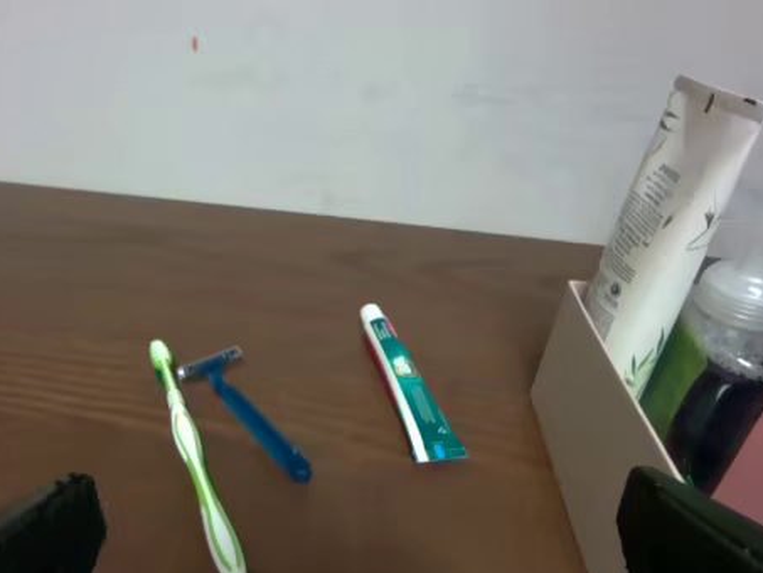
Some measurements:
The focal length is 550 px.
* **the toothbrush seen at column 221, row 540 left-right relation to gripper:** left
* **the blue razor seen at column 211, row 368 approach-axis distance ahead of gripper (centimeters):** 24
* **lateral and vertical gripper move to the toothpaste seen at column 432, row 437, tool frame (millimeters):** right by 50 and down by 142
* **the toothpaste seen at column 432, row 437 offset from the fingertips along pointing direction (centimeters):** 19
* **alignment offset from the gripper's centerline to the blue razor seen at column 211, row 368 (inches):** left by 4 and down by 5
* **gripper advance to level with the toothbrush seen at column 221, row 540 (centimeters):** 11
